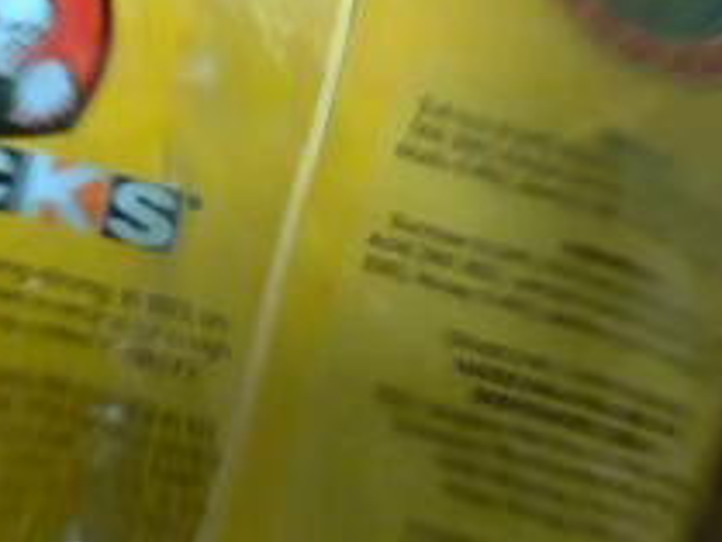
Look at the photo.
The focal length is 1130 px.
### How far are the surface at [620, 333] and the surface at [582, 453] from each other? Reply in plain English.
I get 1.1 cm.

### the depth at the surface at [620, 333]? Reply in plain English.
10.6 cm or so.

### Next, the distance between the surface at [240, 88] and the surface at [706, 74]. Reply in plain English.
About 4.4 cm.

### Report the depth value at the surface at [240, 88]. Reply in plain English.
I'd say 9.8 cm.

